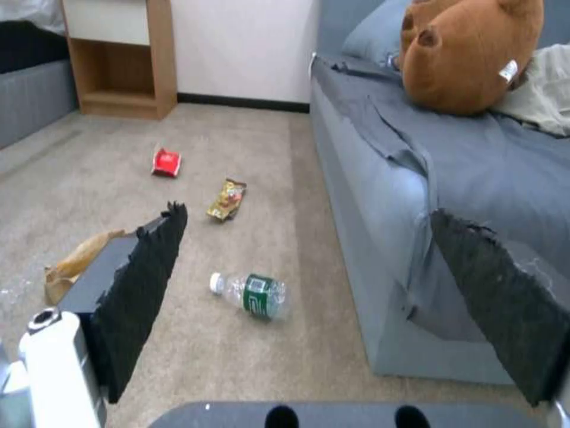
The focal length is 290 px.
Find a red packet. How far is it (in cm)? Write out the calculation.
Location: (167, 163)
Edges: (152, 160), (180, 165)
Span in the image = √((180 - 152)² + (165 - 160)²) = 28 px
Actual span ≈ 9.8 cm
Depth = focal length · actual span / span in the image = 290 · 9.8 / 28 = 101.5 cm
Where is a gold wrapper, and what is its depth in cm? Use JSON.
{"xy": [226, 199], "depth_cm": 94.3}
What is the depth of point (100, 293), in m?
0.07
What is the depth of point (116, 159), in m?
1.12
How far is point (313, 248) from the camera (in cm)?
80.2
